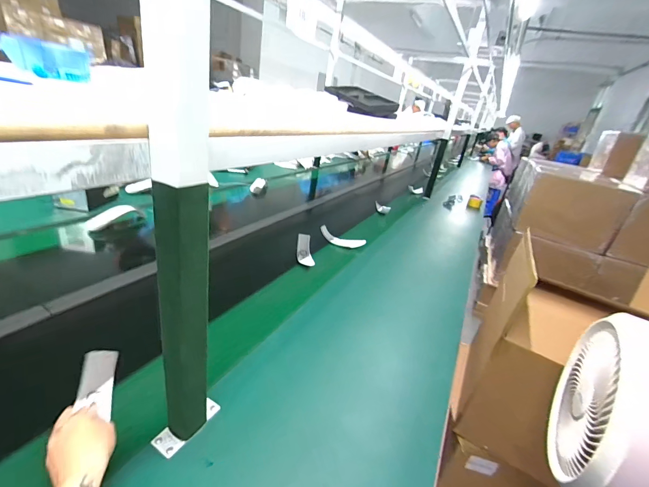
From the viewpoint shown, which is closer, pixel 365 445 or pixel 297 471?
pixel 297 471

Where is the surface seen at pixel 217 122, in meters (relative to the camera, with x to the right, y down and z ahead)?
(-0.751, -0.852, 2.140)

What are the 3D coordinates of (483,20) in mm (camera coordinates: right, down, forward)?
(825, -1161, 1604)

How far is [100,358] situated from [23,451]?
142mm

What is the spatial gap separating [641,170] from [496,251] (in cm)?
109.2

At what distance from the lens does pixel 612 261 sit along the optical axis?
5.720 feet

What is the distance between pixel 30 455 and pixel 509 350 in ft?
3.237

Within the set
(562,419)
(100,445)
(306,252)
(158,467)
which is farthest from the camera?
(306,252)

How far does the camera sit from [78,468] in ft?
1.144

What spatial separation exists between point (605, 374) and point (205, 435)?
59.3 centimetres

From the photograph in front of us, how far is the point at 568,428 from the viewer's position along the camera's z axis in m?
0.506

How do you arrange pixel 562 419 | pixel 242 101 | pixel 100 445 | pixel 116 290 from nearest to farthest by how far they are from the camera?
pixel 100 445 < pixel 562 419 < pixel 116 290 < pixel 242 101

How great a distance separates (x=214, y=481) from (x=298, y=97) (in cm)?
207.5

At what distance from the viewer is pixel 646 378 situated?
393 millimetres

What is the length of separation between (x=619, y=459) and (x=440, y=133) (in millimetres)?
1935

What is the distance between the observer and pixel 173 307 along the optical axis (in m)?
0.382

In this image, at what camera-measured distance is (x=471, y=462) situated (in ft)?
3.405

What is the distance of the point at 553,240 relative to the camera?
214.9 centimetres

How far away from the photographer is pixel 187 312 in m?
0.387

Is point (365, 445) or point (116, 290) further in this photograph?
point (116, 290)

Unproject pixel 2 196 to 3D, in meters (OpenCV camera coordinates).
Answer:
(-0.231, -0.034, 0.218)

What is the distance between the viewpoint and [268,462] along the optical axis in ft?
1.586

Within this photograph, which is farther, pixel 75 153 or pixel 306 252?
pixel 306 252
